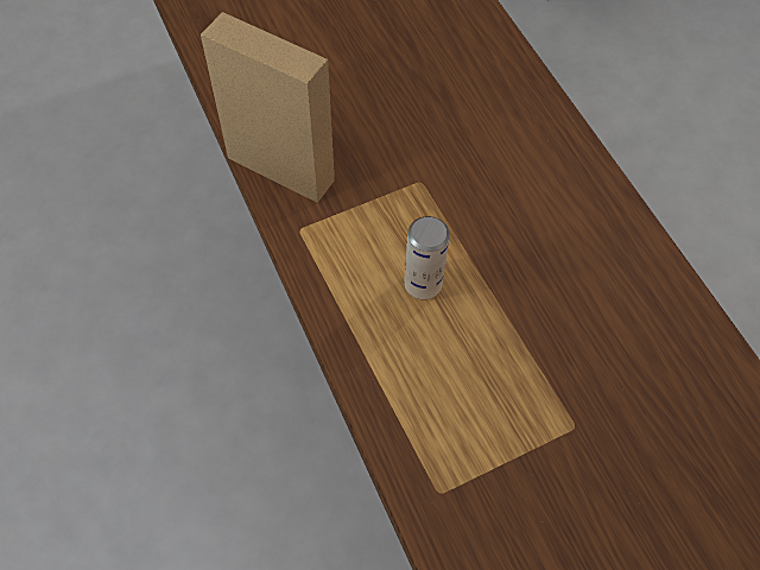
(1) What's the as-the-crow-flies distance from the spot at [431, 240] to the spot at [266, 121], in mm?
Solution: Approx. 287 mm.
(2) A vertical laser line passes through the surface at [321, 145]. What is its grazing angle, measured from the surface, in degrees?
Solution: Approx. 0 degrees.
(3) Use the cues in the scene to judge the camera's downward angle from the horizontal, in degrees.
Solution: Approx. 60 degrees.
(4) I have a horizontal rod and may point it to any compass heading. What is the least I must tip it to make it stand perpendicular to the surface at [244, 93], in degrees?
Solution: Approx. 0 degrees.
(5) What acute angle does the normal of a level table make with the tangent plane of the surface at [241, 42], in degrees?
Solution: Approx. 90 degrees.
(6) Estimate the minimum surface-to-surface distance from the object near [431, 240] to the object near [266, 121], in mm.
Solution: Approx. 178 mm.
